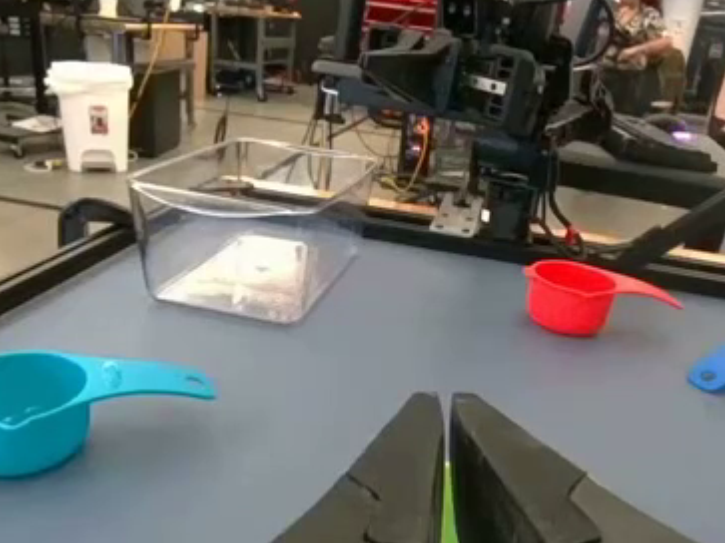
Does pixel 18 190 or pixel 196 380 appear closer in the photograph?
pixel 196 380

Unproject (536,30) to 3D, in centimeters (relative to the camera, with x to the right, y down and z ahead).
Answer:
(15.8, -21.7, 59.0)

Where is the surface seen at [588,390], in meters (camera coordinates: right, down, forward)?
(0.167, 0.088, 0.466)

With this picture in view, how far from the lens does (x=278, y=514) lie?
1.048 feet

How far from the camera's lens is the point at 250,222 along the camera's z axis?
493 millimetres

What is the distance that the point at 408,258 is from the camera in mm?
694

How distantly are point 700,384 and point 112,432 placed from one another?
420 millimetres

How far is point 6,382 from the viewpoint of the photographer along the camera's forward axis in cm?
35.8

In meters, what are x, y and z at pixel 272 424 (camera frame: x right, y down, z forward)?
(-0.054, 0.093, 0.389)

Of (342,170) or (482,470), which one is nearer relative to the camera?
(482,470)

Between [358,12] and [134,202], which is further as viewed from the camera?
[358,12]

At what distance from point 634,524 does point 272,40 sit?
5.829m

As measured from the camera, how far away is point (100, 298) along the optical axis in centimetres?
53.2

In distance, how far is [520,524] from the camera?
6.4cm

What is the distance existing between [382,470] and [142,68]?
4684mm

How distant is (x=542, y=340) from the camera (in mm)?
536

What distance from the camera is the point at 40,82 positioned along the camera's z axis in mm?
4390

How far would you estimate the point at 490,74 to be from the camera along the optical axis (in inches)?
20.70

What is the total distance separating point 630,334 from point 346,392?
0.937ft

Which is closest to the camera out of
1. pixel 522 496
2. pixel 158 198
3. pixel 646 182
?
pixel 522 496

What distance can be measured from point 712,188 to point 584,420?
2.441 feet

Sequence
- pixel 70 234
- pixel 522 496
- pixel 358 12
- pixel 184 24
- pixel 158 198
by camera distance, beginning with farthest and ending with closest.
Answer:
pixel 184 24 → pixel 358 12 → pixel 70 234 → pixel 158 198 → pixel 522 496

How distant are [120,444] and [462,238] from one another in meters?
0.457
